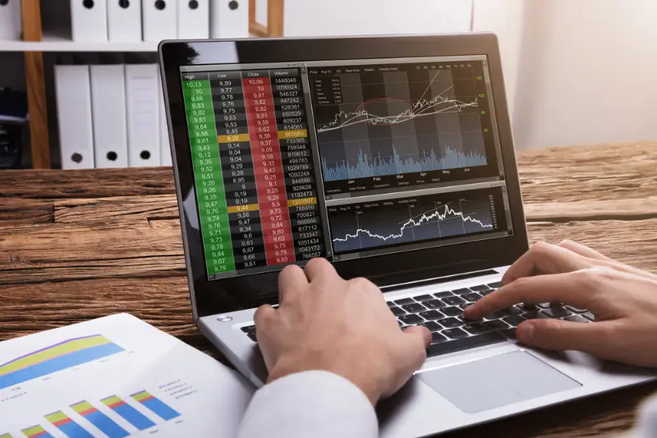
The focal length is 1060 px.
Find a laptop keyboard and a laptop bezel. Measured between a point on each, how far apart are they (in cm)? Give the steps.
Laptop keyboard: at (463, 329), depth ≈ 92.1 cm
Laptop bezel: at (354, 268), depth ≈ 100.9 cm
Gap in the image plane ≈ 10.4 cm
Depth gap = 100.9 − 92.1 = 8.8 cm
Straight-line distance = √(gap in the image plane² + depth gap²) = √(10.4² + 8.8²) = 13.6 cm
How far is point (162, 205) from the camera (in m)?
1.28
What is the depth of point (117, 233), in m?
1.18
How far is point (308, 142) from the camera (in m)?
1.01
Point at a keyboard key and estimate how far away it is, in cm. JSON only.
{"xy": [464, 343], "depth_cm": 89.3}
